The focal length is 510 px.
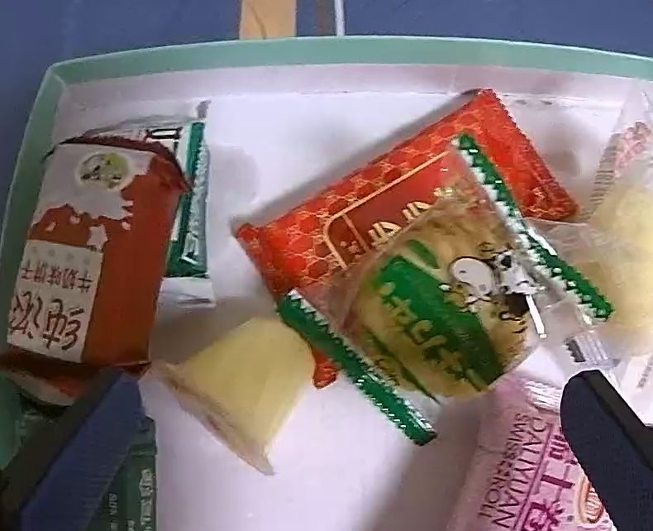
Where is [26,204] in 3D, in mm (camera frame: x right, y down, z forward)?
(-112, -20, 165)

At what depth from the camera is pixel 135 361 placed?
0.133 metres

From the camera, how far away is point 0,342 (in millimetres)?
148

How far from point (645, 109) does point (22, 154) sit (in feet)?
0.761

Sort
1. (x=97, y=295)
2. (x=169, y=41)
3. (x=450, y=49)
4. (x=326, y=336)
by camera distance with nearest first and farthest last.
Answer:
(x=97, y=295)
(x=326, y=336)
(x=450, y=49)
(x=169, y=41)

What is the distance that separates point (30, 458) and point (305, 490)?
105 mm

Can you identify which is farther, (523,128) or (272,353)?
(523,128)

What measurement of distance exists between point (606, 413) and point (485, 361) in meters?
0.050

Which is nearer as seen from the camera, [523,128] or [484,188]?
[484,188]

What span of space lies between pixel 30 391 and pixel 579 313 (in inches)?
6.57

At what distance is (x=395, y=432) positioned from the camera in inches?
6.42

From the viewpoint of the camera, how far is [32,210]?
167 millimetres

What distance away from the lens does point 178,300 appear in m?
0.163

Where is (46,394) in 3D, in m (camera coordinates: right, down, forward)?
(-0.085, 0.041, 0.135)

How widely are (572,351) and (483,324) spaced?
0.049 m

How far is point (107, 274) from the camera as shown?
128 millimetres

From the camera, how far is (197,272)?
0.169m

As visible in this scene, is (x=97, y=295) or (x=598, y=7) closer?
(x=97, y=295)

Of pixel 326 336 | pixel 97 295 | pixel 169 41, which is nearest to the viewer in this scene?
pixel 97 295

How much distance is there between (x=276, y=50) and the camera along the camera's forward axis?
17.7cm

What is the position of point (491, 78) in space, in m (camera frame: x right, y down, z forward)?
(0.067, -0.075, 0.189)

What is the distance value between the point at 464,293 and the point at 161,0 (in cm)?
20.0

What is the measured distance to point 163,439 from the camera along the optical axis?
0.164 m
